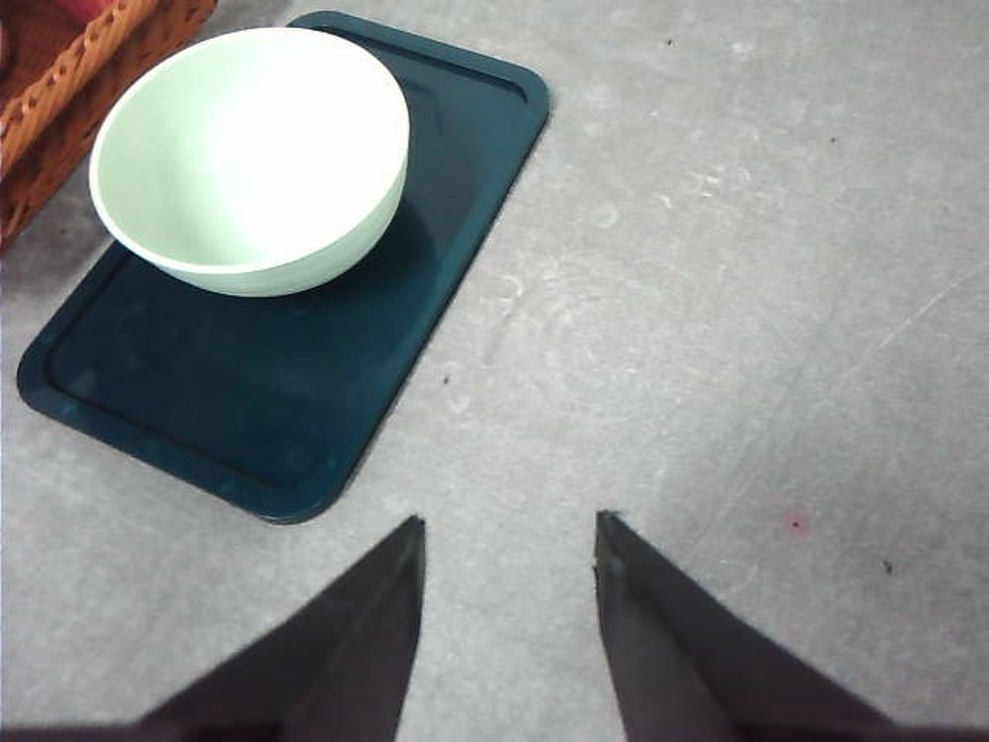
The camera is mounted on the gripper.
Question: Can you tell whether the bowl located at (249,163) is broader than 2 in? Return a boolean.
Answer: true

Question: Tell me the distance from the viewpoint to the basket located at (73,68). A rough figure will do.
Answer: 12 in

